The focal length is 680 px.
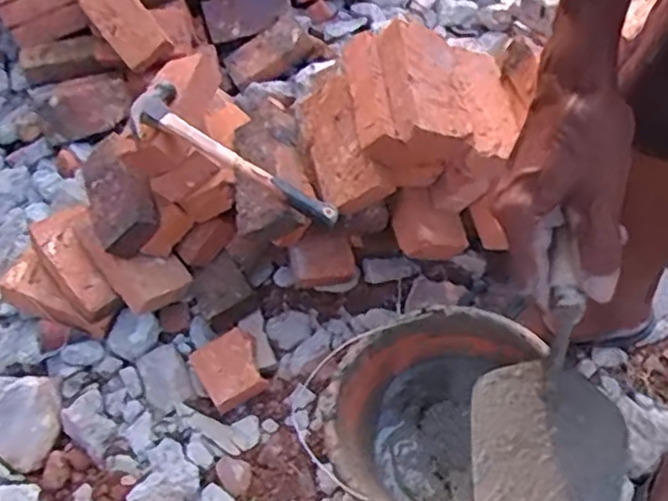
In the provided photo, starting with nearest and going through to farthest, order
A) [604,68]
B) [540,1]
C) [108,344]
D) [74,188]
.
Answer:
[604,68] < [108,344] < [74,188] < [540,1]

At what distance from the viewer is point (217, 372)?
2.817 ft

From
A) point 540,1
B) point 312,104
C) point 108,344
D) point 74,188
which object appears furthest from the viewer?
point 540,1

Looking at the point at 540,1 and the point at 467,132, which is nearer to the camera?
the point at 467,132

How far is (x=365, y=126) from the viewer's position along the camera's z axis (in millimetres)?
766

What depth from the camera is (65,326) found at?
0.911 meters

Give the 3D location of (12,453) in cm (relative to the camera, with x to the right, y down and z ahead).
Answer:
(-40.2, 25.3, 85.5)

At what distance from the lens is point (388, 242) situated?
3.154 feet

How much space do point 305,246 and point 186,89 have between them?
9.68 inches

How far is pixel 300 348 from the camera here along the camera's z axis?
92.3 cm

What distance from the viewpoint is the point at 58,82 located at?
1176 mm

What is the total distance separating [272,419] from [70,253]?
1.136 feet

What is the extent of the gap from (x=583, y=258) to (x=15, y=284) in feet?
2.570

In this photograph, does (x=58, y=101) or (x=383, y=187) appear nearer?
(x=383, y=187)

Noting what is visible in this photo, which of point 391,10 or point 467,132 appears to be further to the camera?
point 391,10

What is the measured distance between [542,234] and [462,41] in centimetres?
99.6

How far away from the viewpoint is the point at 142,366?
91.0 cm

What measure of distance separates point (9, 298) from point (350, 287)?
0.467 metres

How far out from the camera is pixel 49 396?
34.71 inches

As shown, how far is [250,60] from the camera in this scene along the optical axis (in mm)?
1181

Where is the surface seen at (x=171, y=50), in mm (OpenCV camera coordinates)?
(-266, -327, 1117)

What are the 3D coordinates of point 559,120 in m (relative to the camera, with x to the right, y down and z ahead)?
(0.123, -0.071, 0.368)

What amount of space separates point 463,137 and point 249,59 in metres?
0.557
